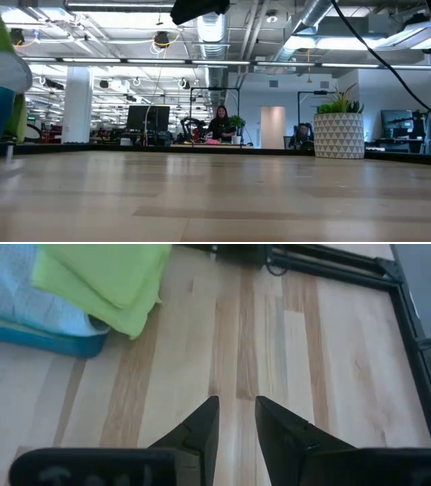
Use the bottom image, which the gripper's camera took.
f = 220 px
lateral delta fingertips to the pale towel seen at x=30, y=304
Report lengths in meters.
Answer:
Left by 0.228 m.
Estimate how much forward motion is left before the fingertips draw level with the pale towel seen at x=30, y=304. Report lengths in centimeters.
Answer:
About 16.6 cm.
